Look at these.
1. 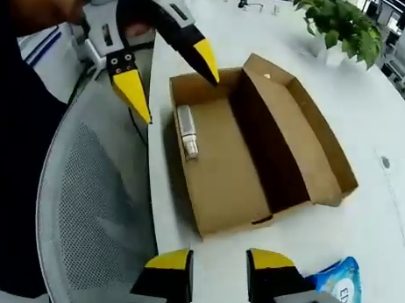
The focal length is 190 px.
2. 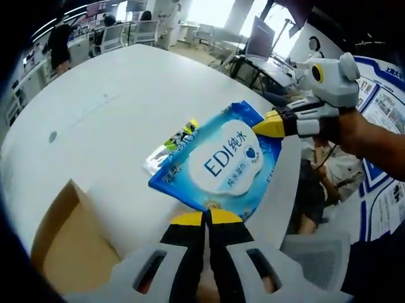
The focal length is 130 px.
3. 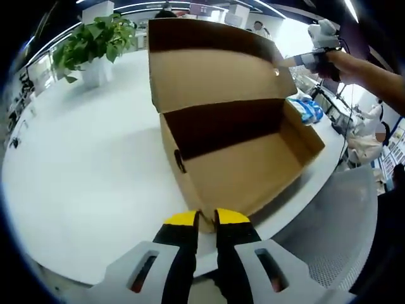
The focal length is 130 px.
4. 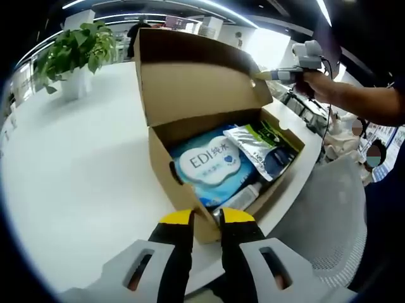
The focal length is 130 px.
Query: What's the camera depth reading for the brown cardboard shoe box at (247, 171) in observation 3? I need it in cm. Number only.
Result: 24.0
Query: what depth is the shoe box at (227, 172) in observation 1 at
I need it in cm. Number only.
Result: 32.7
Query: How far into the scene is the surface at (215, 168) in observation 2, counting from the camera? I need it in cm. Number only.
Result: 13.1
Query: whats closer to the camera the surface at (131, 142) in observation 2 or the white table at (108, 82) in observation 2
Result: surface at (131, 142) in observation 2
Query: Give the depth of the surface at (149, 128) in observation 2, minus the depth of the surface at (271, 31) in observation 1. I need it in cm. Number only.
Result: -39.4
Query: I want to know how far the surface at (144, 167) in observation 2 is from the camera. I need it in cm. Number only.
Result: 22.5
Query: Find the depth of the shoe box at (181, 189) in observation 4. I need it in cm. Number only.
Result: 13.4
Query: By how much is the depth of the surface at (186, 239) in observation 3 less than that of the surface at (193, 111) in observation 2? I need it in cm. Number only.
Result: 27.9
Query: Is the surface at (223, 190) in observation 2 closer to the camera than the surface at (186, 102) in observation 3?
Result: Yep.
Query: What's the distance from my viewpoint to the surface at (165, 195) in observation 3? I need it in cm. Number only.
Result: 19.3
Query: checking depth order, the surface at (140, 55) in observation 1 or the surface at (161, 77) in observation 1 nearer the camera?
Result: surface at (161, 77) in observation 1
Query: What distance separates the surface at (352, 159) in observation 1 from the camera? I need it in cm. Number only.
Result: 33.4
